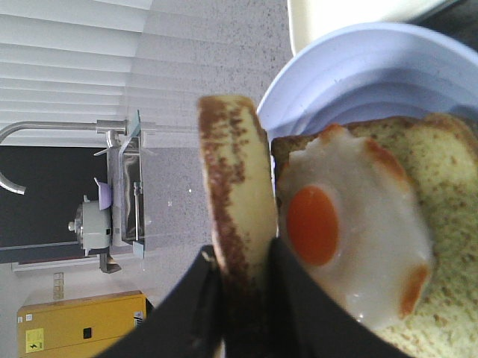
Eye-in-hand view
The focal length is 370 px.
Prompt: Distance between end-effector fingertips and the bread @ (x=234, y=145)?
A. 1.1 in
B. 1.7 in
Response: B.

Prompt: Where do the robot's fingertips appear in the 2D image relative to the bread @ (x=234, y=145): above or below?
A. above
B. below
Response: B.

